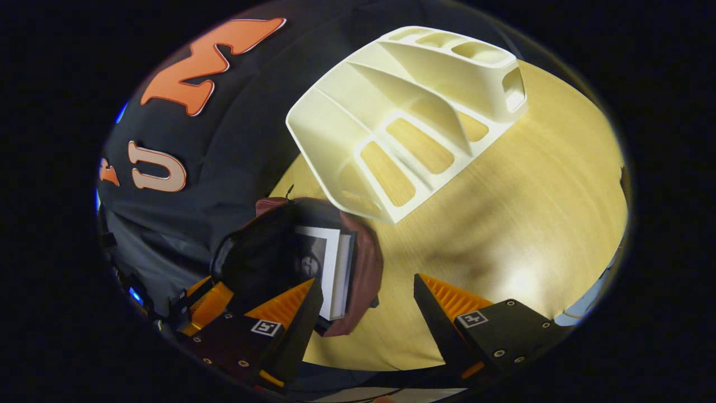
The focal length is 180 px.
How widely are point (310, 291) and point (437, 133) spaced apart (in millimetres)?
308

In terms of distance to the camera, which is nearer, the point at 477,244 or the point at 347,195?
the point at 477,244

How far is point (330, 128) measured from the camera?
31.9cm

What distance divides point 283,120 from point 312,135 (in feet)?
0.75

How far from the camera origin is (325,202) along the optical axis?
1.007ft

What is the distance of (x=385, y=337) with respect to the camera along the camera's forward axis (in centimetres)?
22.3

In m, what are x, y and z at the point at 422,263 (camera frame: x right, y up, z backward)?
(0.091, -0.093, -0.235)

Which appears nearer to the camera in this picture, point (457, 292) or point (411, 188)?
point (457, 292)

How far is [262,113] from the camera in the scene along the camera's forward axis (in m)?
0.37

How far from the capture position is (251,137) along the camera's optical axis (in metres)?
0.42

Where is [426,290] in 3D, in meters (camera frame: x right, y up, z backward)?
(0.050, -0.069, -0.111)

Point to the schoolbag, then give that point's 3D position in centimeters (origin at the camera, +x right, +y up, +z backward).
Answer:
(366, 268), at (1.2, -10.9, -25.9)

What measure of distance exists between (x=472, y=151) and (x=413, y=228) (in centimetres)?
16.2

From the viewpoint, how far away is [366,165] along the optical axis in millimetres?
353

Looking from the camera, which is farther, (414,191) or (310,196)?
(310,196)

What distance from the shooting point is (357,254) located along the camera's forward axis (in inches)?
10.50

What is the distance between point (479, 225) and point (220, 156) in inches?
25.14

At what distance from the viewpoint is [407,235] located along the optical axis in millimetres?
264
